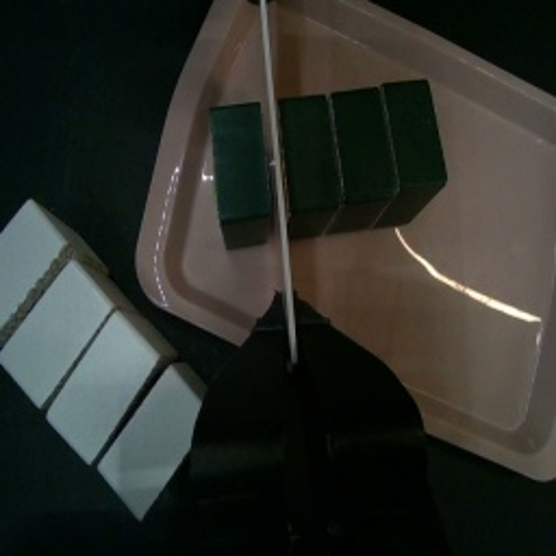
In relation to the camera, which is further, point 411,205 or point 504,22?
point 504,22

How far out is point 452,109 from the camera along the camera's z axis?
6.93 inches

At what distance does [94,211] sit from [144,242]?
0.03 meters

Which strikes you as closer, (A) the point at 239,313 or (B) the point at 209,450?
(B) the point at 209,450

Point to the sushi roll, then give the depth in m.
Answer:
(326,153), 0.133 m

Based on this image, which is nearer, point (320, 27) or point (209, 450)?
point (209, 450)

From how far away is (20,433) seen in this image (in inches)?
5.87

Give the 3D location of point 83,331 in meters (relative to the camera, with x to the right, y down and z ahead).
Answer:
(-0.071, 0.014, 0.123)

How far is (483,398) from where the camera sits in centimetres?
16.9

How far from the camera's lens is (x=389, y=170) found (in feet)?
0.44

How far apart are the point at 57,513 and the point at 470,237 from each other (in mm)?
218

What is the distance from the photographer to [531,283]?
175 mm

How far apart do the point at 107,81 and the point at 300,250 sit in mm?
113

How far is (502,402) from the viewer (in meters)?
0.17

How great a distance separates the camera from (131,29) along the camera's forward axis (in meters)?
0.17

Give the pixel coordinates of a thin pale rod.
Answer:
(276, 153)

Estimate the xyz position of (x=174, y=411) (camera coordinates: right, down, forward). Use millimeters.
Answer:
(-38, 36, 124)

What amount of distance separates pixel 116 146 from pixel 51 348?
79 millimetres

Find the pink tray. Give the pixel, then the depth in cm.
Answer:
[163, 283], 15.1 cm

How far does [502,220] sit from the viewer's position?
0.576 feet
